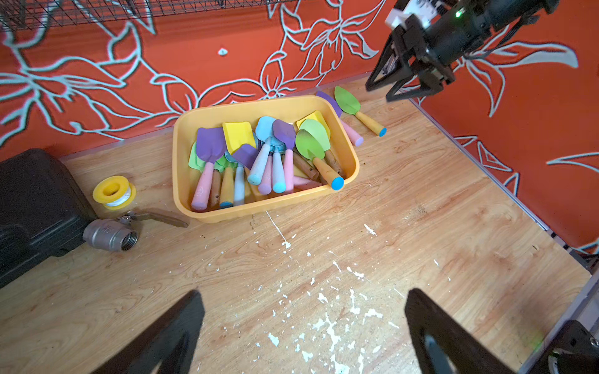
Q: is the yellow tape roll thinner than 1 in across
(a) No
(b) Yes
A: a
